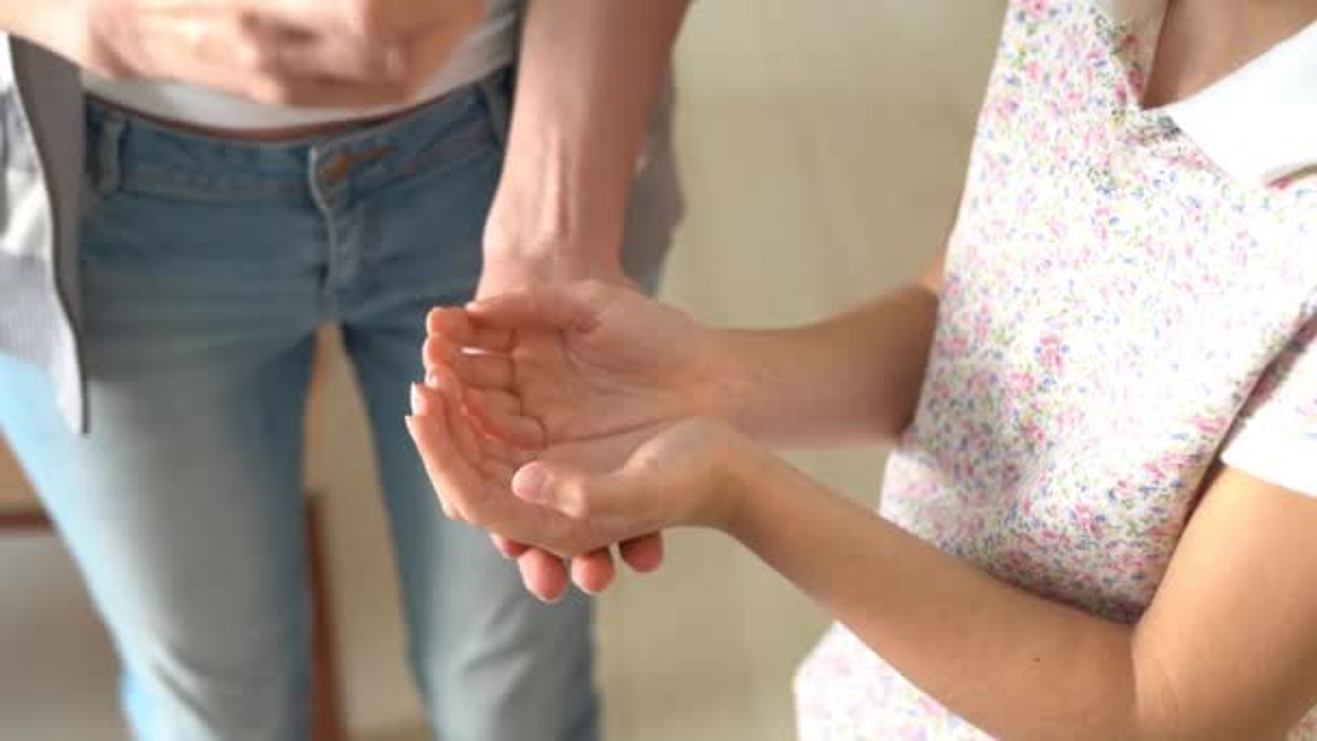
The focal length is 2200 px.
Input: Is the gap between the camera and the belt loop at (109, 152) smaller than 0.62 meters? Answer yes or no.
Output: no
Input: Relative to the camera, is the jeans waistband nearer than the spot at (1185, 369)? Answer yes or no.
Output: no
Input: Along the viewing direction, how far away is the spot at (516, 352) (m)?
Output: 1.31 meters
Input: Can you tell how far the spot at (973, 399) is from the camera (m)?
Output: 1.33 meters
Input: What depth would a depth sensor at the camera report for the spot at (423, 243) (m)?
Output: 1.47 meters
Input: need distance the belt loop at (109, 152) to the jeans waistband at (291, 161)
(Unit: m)
Output: 0.11 meters
